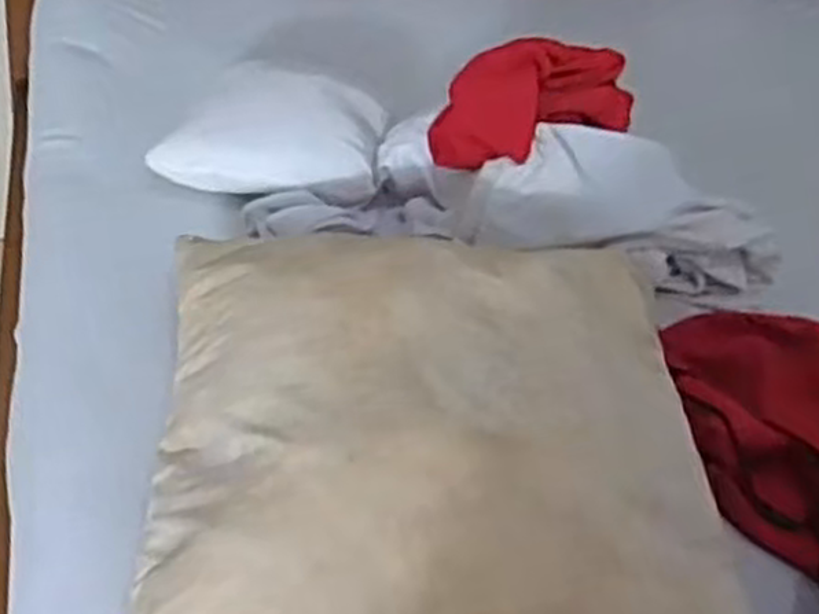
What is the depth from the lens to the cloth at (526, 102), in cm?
108.0
